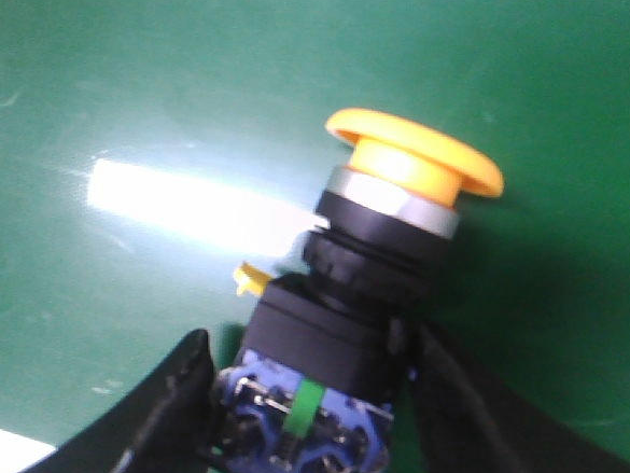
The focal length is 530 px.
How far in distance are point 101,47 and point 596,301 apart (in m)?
0.139

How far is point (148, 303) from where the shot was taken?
13.7 centimetres

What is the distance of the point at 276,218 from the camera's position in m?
0.134

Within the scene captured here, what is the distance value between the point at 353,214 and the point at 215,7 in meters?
0.075

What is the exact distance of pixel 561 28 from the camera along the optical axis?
0.128 metres

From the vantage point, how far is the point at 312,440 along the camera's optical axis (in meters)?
0.098

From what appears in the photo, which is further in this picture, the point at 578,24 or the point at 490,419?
the point at 578,24

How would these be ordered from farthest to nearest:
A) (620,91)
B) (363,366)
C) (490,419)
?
1. (620,91)
2. (363,366)
3. (490,419)

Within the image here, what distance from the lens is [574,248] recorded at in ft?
0.418

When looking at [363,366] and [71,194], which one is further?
[71,194]

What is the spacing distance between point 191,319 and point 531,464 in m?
0.091

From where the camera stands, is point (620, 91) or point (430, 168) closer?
point (430, 168)

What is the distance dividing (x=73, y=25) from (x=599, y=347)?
0.155 metres

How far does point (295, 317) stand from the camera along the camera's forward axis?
0.099 m

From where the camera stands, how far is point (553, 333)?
0.419 feet

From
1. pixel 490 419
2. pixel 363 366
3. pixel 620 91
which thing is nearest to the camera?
pixel 490 419

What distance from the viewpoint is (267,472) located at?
97 millimetres

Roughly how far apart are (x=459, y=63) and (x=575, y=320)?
0.068 metres

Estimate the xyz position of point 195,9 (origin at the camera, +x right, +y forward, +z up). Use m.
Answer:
(-0.031, 0.138, 0.059)

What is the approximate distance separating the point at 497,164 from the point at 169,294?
88 millimetres

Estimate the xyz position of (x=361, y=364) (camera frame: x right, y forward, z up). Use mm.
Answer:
(8, 97, -23)

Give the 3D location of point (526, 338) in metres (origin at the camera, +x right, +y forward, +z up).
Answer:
(0.050, 0.128, -0.024)

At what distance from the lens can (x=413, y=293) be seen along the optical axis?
0.100 m
